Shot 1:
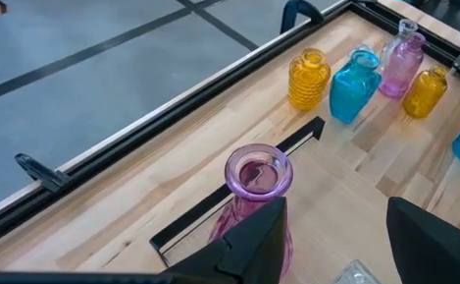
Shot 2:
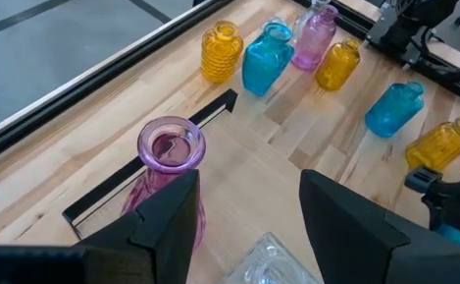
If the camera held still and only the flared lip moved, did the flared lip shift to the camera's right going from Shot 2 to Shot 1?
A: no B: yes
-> B
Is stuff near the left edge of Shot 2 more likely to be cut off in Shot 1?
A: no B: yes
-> A
